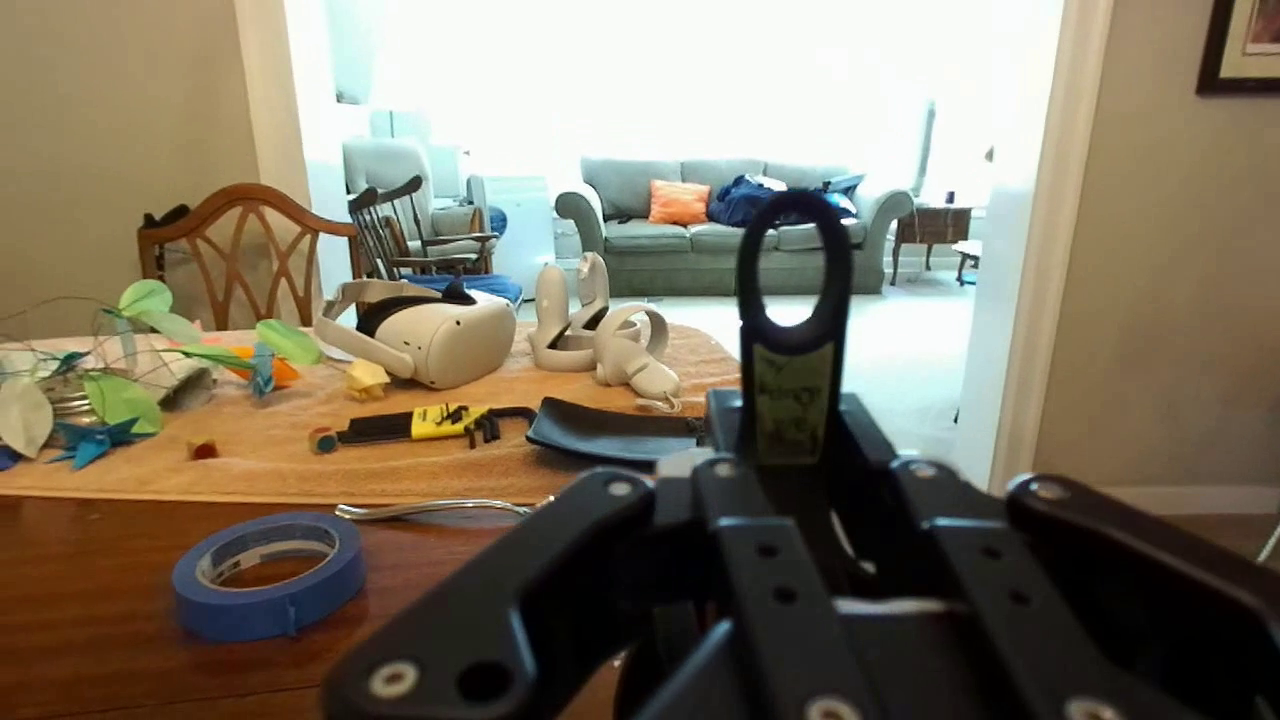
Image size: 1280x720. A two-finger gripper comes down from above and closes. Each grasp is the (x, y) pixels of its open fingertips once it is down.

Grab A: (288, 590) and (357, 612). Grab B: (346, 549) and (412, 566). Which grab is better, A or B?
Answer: A

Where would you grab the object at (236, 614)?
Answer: [[295, 571], [398, 546]]

